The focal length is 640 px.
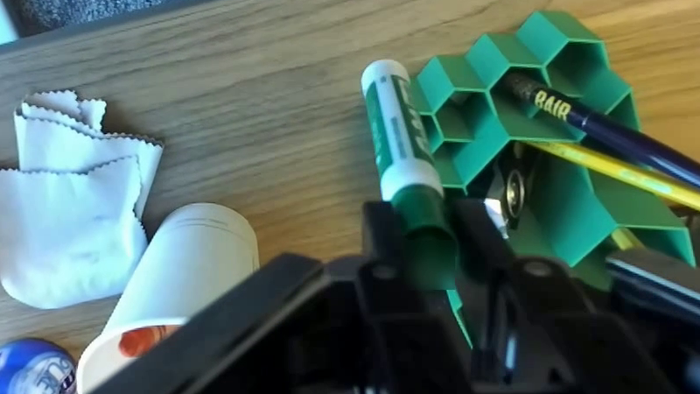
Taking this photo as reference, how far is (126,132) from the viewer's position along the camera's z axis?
1.066ft

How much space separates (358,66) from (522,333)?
213 millimetres

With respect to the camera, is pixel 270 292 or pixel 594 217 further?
pixel 594 217

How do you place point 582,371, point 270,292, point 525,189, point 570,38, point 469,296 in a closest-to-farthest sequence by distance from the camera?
point 582,371 → point 270,292 → point 469,296 → point 570,38 → point 525,189

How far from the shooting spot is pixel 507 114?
11.07 inches

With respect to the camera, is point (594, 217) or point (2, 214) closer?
point (594, 217)

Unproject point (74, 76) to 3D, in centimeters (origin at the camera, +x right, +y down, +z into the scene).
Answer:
(-13.5, -5.9, 30.8)

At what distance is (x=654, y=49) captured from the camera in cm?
31.8

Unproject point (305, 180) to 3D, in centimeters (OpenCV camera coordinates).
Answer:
(-2.4, -0.9, 34.7)

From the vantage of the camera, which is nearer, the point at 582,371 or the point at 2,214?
the point at 582,371

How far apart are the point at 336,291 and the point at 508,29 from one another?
22.0 cm

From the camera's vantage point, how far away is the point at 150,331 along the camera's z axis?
26.7 centimetres

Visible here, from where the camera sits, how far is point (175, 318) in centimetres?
25.3

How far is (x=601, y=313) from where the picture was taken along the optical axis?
109 millimetres

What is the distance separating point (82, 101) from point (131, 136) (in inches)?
1.14

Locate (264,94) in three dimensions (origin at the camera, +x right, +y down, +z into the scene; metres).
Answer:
(-0.043, -0.052, 0.318)

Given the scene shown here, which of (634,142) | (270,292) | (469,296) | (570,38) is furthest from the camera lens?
(570,38)

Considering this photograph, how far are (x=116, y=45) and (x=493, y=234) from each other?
224 millimetres

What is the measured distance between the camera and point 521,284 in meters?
0.127

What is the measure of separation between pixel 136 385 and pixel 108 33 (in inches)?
9.67

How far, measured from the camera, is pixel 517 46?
29.3cm

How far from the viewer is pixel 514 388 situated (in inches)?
3.90
